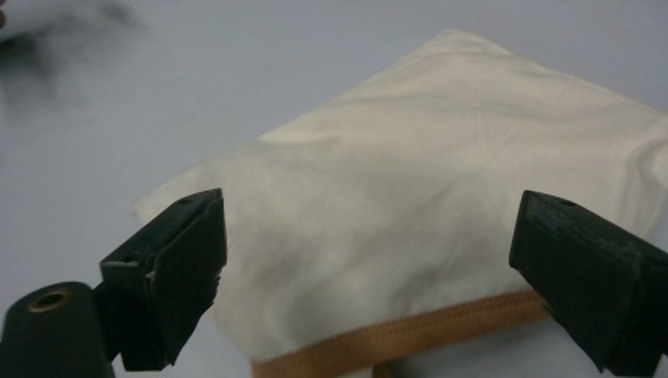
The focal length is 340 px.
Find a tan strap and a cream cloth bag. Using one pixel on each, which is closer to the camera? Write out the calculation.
Tan strap: pixel (391, 340), depth: about 12.5 cm
Cream cloth bag: pixel (374, 191), depth: about 17.5 cm
Compare the depths: 12.5 < 17.5
Closer: tan strap
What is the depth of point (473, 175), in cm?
17.3
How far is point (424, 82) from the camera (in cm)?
21.7
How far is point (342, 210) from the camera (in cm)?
16.8
